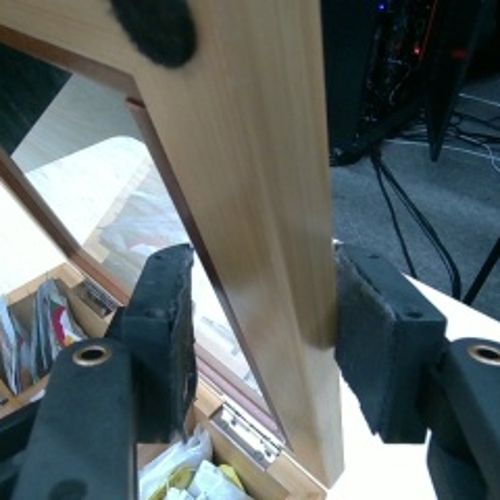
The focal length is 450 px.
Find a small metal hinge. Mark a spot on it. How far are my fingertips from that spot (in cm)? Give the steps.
Where the fingertips would meet: pixel (258, 275), depth: about 11.2 cm
Small metal hinge: pixel (251, 438), depth: about 22.9 cm
Forward = object depth - fingertip depth = 22.9 - 11.2 = 11.7 cm
Right of the fingertips: about 0.6 cm
Down from the fingertips: about 9.0 cm
Total distance = sqrt(forward^2 + right^2 + down^2) = sqrt(11.7^2 + 0.6^2 + 9.0^2) = 14.8 cm
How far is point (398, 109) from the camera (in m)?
1.891
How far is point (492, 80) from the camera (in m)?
1.986
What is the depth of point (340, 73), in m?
1.567
